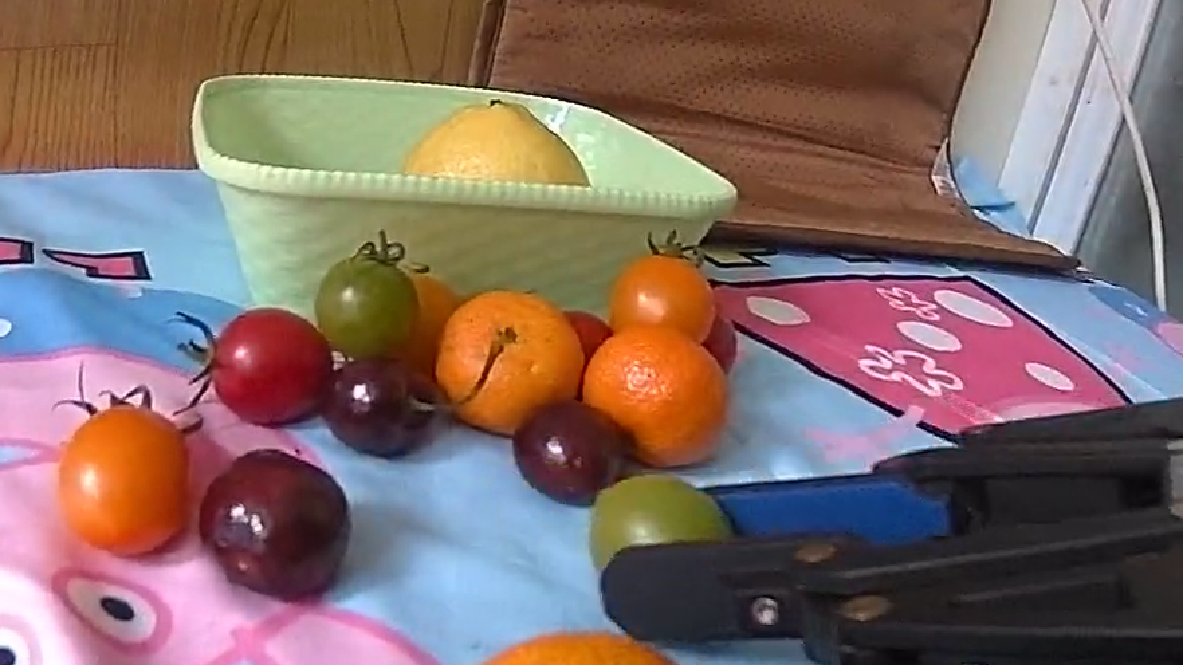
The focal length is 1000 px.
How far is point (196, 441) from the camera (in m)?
0.225
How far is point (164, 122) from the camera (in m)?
0.441
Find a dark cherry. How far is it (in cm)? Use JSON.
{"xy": [276, 523], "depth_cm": 18.0}
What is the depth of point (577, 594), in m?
0.208
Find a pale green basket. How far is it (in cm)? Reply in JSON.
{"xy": [327, 221], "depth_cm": 25.9}
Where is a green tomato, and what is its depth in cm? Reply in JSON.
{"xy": [645, 519], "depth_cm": 19.3}
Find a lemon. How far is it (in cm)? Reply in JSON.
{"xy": [498, 148], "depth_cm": 30.3}
